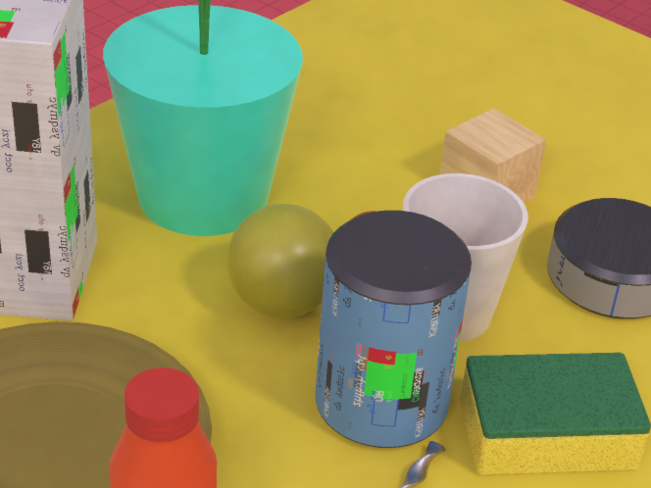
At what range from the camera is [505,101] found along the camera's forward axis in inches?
39.60

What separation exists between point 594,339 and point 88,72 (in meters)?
1.689

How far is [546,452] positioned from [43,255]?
0.972 ft

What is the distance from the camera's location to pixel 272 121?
2.662 ft

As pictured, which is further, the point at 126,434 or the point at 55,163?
the point at 55,163

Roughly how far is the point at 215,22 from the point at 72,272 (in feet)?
0.627

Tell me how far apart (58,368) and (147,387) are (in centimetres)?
20.6

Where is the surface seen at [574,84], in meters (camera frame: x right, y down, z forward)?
(0.190, -0.122, 1.031)

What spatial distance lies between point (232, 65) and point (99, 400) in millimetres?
218

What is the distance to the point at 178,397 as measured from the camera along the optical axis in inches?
21.71

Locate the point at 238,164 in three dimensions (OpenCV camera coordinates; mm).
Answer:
(-52, -48, 819)

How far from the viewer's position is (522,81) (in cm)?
102.9

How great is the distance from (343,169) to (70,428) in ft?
0.966

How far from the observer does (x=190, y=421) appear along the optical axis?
55.1cm

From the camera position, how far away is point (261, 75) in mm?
808

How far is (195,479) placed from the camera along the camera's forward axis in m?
0.565

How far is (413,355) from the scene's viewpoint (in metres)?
0.679

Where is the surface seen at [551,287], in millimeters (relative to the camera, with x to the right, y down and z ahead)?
(141, 27, 838)

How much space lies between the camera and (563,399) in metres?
0.713
